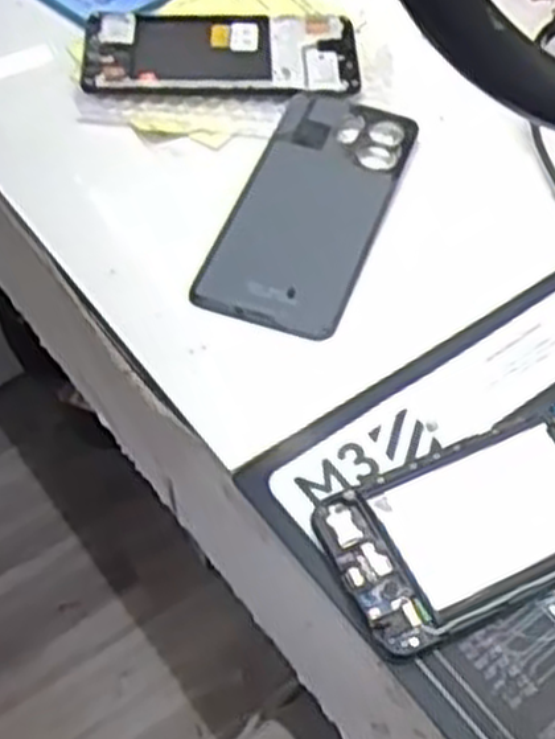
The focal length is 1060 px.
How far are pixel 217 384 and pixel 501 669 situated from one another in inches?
30.68

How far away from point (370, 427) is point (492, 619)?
99mm

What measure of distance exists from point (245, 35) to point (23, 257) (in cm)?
18.6

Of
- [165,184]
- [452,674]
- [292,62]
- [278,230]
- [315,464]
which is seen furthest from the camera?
[165,184]

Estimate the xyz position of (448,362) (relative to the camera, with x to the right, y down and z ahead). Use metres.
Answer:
(0.079, -0.003, 0.485)

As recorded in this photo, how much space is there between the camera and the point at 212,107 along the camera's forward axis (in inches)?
23.01

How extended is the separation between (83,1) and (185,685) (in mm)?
800

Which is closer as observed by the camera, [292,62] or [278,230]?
[278,230]

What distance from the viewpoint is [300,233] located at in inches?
20.78

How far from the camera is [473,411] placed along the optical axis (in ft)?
1.54

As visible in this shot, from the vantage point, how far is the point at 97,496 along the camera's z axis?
1.31 meters

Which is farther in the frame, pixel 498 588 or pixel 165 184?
pixel 165 184

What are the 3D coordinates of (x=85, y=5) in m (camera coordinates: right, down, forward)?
(-0.115, -0.219, 0.638)

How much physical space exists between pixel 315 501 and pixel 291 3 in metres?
0.34

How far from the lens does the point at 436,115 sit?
595 mm

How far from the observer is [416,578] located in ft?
1.36

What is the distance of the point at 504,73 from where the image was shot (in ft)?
0.85

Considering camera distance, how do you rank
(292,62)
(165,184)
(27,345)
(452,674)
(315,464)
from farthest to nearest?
(27,345), (165,184), (292,62), (315,464), (452,674)

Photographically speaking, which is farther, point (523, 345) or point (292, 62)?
point (292, 62)

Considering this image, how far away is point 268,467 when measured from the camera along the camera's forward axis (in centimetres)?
44.9

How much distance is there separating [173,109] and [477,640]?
1.093ft

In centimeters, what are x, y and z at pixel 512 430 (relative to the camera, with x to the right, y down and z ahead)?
(10.3, 2.7, 45.8)

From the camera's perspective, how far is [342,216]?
0.53m
